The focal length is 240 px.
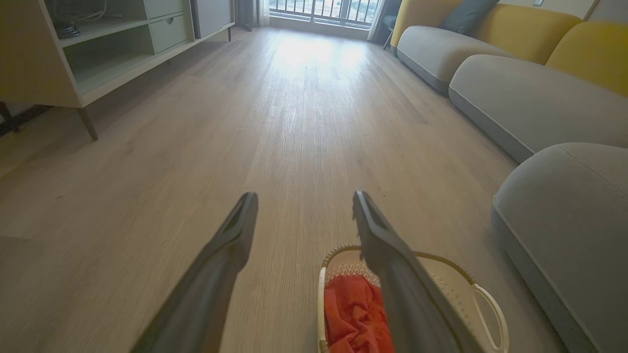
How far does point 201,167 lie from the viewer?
85.0 cm

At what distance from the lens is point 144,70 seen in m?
1.080

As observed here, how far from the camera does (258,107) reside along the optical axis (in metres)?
1.287

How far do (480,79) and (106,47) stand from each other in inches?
79.27

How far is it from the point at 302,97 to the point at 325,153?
0.591m

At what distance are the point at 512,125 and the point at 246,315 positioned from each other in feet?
4.462

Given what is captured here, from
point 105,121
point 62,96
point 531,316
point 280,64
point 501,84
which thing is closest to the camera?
point 531,316

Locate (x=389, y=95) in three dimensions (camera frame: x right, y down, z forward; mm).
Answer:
(544, -523, 1671)

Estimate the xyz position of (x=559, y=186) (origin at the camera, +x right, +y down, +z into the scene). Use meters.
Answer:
(0.555, 0.036, 0.511)

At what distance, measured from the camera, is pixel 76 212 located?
0.650 m

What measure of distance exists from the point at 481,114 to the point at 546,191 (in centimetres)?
96.4

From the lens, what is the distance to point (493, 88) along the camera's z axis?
1248 millimetres

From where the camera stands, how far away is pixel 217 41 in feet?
7.691

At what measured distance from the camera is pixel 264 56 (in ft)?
6.837

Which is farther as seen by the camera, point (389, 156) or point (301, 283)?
point (389, 156)

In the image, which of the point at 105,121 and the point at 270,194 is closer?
the point at 270,194

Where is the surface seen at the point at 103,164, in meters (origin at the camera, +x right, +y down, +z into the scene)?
(-0.721, -0.019, 0.810)

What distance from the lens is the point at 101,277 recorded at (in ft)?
1.718

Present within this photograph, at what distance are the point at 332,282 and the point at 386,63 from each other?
7.986ft

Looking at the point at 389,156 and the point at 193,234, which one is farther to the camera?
the point at 389,156

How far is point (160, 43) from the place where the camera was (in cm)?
120.7

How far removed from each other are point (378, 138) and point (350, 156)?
0.765ft

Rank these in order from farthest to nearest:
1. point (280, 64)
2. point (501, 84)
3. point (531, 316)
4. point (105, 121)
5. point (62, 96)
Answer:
point (280, 64), point (501, 84), point (105, 121), point (62, 96), point (531, 316)
